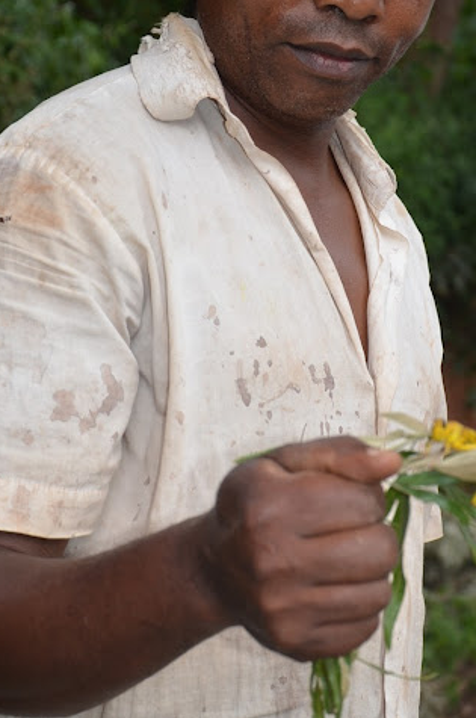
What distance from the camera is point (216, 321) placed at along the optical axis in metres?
1.47

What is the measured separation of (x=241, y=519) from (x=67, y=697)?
0.29 m

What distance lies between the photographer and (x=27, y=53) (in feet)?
18.0

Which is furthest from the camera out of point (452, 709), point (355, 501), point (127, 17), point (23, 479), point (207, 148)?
point (127, 17)

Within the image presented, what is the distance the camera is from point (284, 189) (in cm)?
162

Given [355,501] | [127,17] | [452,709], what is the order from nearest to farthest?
[355,501], [452,709], [127,17]

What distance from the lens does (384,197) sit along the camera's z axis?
6.19ft

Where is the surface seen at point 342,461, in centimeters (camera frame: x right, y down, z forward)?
(8, 8, 112)

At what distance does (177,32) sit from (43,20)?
434 cm

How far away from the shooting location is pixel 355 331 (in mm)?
1620

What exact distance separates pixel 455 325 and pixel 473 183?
731 millimetres

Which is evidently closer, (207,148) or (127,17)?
(207,148)

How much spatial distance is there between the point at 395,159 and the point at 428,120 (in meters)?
0.48

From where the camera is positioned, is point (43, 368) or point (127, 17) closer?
point (43, 368)

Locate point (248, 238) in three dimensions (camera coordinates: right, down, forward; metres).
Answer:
(0.01, -0.13, 1.54)

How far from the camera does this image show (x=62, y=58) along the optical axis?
5.69 metres

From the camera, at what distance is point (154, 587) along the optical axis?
3.89ft

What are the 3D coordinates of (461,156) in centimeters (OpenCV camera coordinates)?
(110, -100, 691)

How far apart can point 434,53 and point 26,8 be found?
260cm

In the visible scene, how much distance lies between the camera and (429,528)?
1982 mm

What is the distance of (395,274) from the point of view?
70.7 inches

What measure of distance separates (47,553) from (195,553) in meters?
0.24
